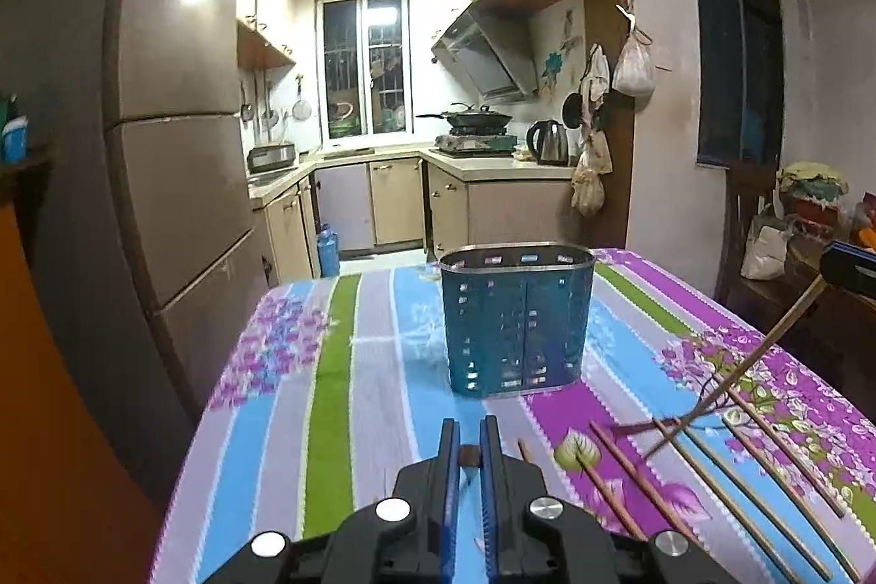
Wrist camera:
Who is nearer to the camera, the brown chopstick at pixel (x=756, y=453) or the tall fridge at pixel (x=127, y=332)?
brown chopstick
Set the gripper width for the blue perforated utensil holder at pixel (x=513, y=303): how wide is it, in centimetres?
14.5
